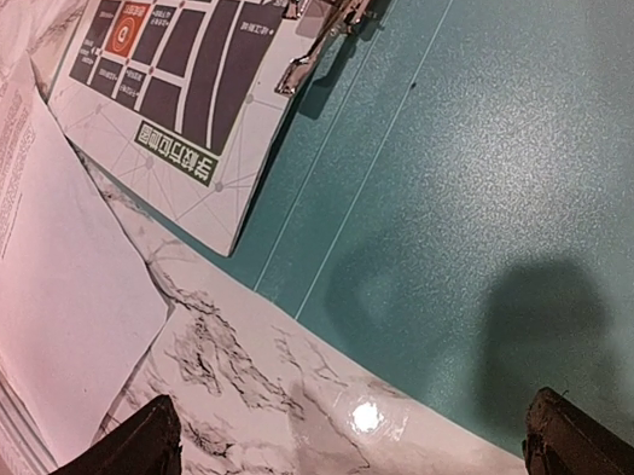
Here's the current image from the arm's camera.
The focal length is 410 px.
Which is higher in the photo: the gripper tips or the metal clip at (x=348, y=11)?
the metal clip at (x=348, y=11)

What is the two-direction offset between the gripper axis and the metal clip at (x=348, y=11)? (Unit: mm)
left 1 millimetre, up 95 millimetres

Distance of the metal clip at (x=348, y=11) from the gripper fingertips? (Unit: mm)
134 millimetres

